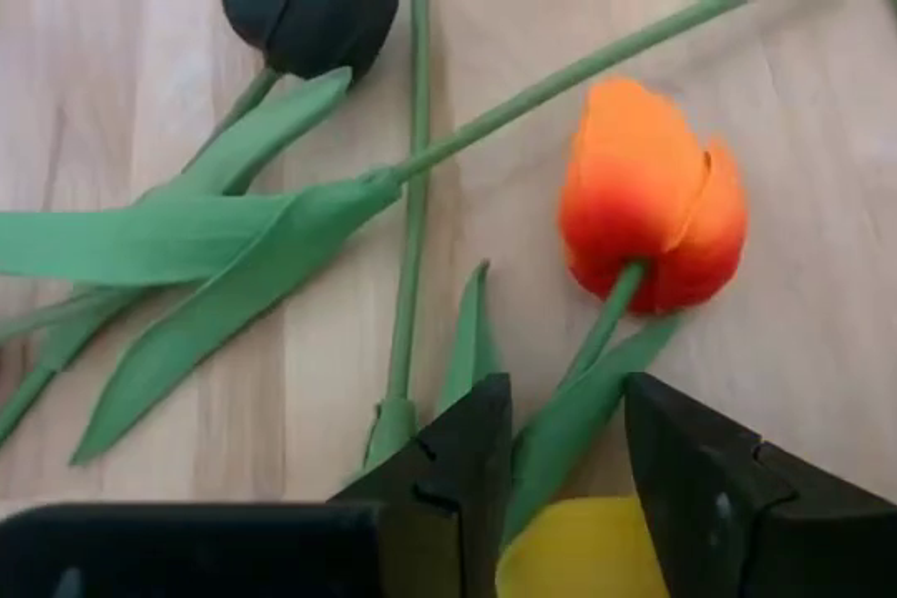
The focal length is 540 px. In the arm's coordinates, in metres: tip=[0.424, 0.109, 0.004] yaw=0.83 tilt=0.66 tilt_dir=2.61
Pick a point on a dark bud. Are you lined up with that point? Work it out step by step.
Dark bud: at (318, 35)
Going straight down, the gripper lands at: (565, 393)
Error right in the image ≈ -0.056 m
Error up in the image ≈ 0.084 m
Image right, in the arm's axes = (cos(yaw), sin(yaw)) = (cos(0.83), sin(0.83)) = (0.675, 0.738)
Image up, in the arm's axes = (-sin(yaw), cos(yaw)) = (-0.738, 0.675)
Move = error right × image right + error up × image up = -0.056 × (0.675, 0.738) + 0.084 × (-0.738, 0.675) = (-0.100, 0.015) m
Target = tip + move = (0.424, 0.109) + (-0.100, 0.015) = (0.324, 0.124) m
Length of the move = √((-0.100)² + 0.015²) = 0.101 m
Lined up (within 0.02 m)? 0.101 ≥ 0.02, so no
